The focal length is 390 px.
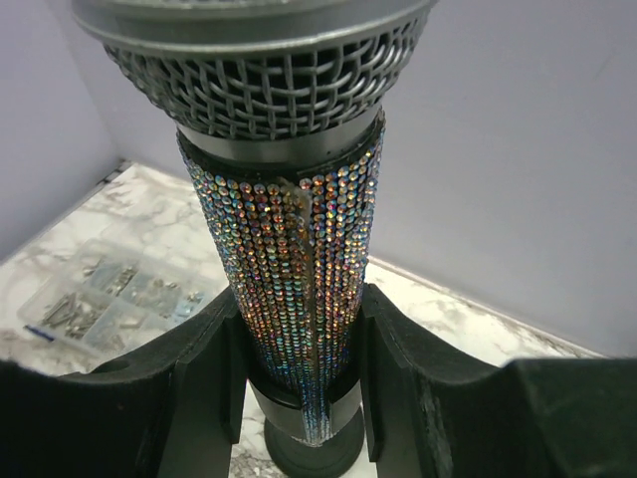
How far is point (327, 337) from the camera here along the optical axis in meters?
0.11

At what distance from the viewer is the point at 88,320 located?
0.50 meters

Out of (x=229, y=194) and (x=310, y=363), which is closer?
(x=229, y=194)

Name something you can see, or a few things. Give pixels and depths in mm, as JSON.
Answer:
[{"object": "microphone", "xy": [290, 250], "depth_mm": 79}]

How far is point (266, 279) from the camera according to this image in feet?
0.28

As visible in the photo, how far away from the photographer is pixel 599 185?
36.1cm

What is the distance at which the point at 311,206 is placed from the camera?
72 millimetres

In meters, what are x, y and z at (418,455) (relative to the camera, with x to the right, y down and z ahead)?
(0.016, 0.036, 0.065)

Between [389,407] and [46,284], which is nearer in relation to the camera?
[389,407]

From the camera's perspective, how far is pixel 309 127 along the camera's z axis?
61 mm

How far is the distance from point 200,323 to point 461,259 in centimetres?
46.5

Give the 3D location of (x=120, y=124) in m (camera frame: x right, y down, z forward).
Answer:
(-0.339, -0.196, 0.655)

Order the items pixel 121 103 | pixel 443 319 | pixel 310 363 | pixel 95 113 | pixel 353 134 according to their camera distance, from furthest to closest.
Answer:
1. pixel 95 113
2. pixel 121 103
3. pixel 443 319
4. pixel 310 363
5. pixel 353 134

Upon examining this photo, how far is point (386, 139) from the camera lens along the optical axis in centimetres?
43.7

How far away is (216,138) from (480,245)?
0.47 metres

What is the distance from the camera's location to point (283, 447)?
1.325ft

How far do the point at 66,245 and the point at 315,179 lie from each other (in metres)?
0.63
